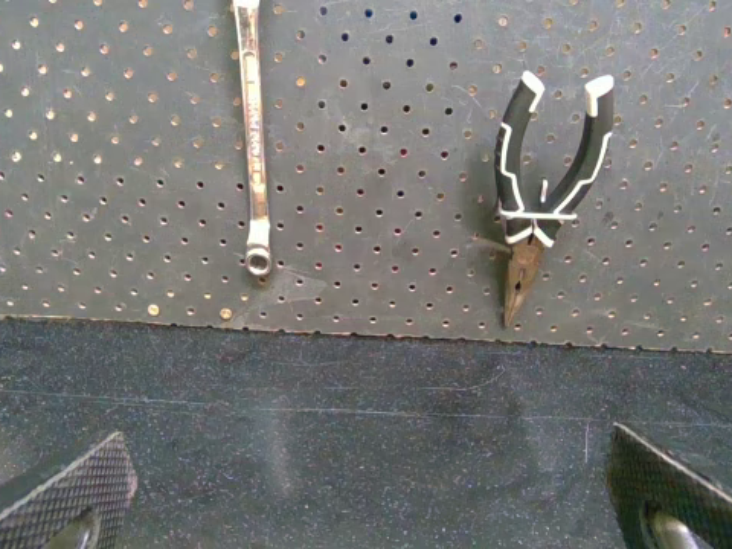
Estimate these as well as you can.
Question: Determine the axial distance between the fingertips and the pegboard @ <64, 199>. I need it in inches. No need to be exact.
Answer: 9

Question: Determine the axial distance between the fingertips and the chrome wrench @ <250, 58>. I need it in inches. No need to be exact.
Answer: 9

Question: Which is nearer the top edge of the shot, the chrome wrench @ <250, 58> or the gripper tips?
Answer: the chrome wrench @ <250, 58>

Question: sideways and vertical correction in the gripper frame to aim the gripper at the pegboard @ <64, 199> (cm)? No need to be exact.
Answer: left: 21, down: 3

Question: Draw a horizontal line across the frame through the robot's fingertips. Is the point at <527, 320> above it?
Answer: yes

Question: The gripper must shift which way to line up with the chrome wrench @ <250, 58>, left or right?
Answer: left

